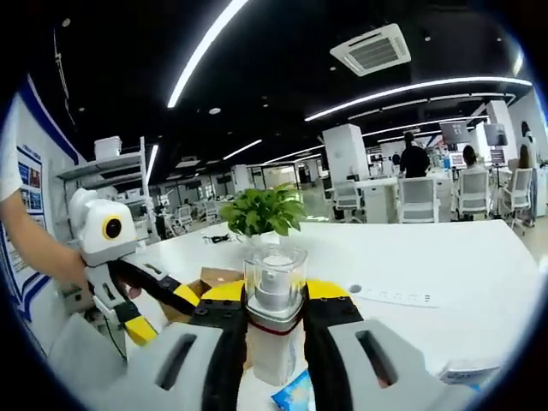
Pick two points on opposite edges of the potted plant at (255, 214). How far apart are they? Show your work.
Actual size ≈ 34.2 cm
Edge pixels: (225, 219), (302, 207)
Size in pixels = √((302 − 225)² + (219 − 207)²) = 78 px
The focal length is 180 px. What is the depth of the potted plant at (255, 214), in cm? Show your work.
Depth = focal length × actual size ÷ size in pixels = 180 × 34.2 ÷ 78 = 78.9 cm
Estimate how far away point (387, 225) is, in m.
0.830
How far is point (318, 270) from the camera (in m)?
0.590
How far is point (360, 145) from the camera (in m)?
5.149
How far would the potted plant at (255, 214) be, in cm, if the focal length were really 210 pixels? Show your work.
Depth = focal length × actual size ÷ size in pixels = 210 × 34.2 ÷ 78 = 92.1 cm
